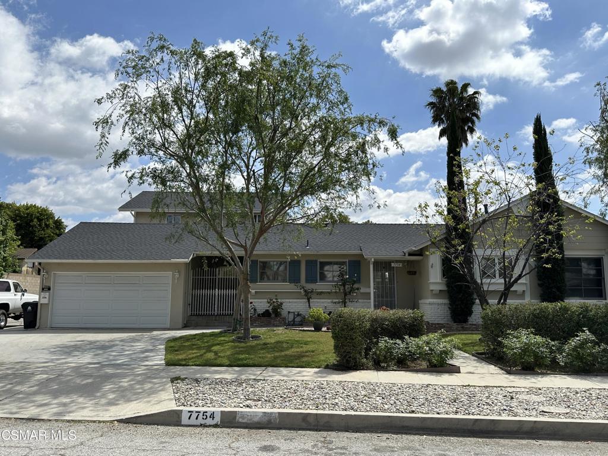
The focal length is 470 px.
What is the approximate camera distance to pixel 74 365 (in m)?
10.0

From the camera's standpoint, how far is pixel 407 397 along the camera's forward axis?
7.25 metres

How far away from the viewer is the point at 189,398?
7098 millimetres

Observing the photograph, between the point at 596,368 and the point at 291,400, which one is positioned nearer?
the point at 291,400

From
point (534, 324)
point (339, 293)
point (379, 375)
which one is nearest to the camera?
point (379, 375)

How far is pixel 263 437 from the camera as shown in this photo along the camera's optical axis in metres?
5.83

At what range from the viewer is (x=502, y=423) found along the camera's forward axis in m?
6.05

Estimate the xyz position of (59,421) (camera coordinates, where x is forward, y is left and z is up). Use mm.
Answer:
(6336, 3289, -2610)

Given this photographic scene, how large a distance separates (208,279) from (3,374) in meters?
11.1

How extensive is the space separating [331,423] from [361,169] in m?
8.46

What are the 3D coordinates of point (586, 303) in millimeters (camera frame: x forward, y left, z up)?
(11062, -6650, -1779)

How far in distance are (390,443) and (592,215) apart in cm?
1548

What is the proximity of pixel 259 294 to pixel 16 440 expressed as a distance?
1452 cm

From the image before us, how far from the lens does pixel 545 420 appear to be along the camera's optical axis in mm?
6078

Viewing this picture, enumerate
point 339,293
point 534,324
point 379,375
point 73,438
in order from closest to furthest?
point 73,438 < point 379,375 < point 534,324 < point 339,293

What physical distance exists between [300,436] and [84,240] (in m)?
16.9

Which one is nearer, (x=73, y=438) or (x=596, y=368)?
(x=73, y=438)

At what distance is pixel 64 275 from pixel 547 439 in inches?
692

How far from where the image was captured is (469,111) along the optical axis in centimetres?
2330

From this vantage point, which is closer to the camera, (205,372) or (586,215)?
(205,372)

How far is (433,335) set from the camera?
1017 centimetres

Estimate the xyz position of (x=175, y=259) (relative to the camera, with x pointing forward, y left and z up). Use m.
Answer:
(17.86, 4.88, -1.18)

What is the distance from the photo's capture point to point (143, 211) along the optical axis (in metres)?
31.7
